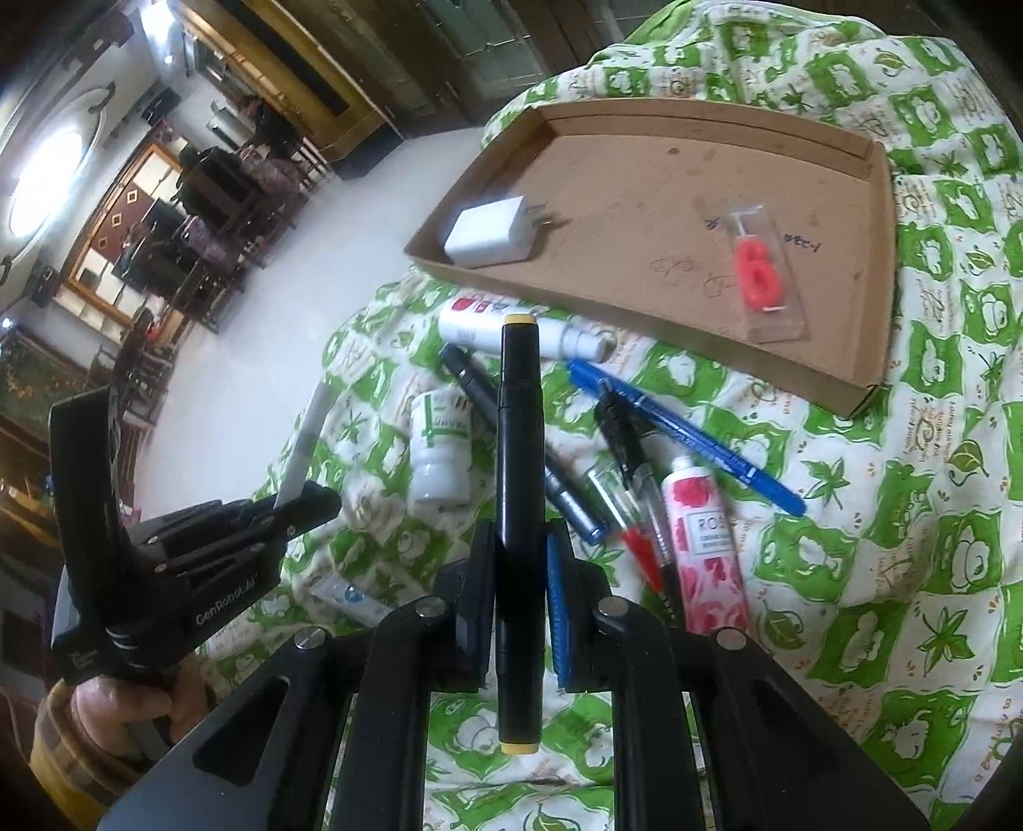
<question>Depth-wise, the rose-print tube seen at (701, 535) or the cardboard tray: which comes first?</question>
<answer>rose-print tube</answer>
<question>distance from camera to the blue pen seen at (584, 373) in mm? Number only.</question>
<answer>199</answer>
<question>How much distance separates the camera from the long black pen seen at (520, 584) in mm? Number only.</question>
<answer>103</answer>
<question>need width of the long black pen seen at (520, 584)
Answer in mm. Number only.</question>
<answer>14</answer>
